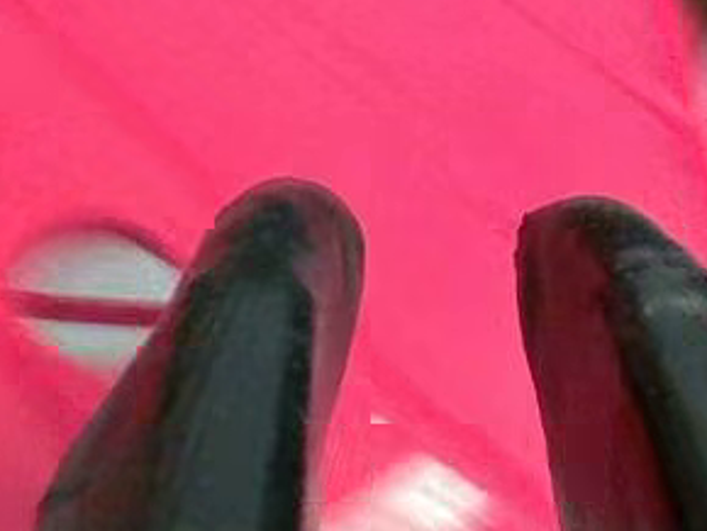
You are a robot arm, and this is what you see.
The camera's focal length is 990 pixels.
[request] Assess if the spot at pixel (540, 312) is at a larger distance from the camera than the spot at pixel (635, 442).
A. No
B. Yes
[reply] B.
[request] Assess if the spot at pixel (496, 66) is at a larger distance from the camera than the spot at pixel (676, 281).
A. No
B. Yes
[reply] B.
[request] Assess if the spot at pixel (681, 422) is at a larger distance from the camera than the spot at pixel (154, 118).
A. Yes
B. No
[reply] B.
[request] Let me know the depth of the spot at pixel (593, 239).
A. 17.3 cm
B. 8.0 cm
[reply] B.
[request] Q: distance between the spot at pixel (676, 281) and the spot at pixel (496, 66)?
A. 7.2 cm
B. 15.5 cm
C. 33.6 cm
D. 3.3 cm
[reply] B.
[request] Say how far the spot at pixel (540, 312) is from the spot at pixel (593, 239).
[reply] 1.3 cm
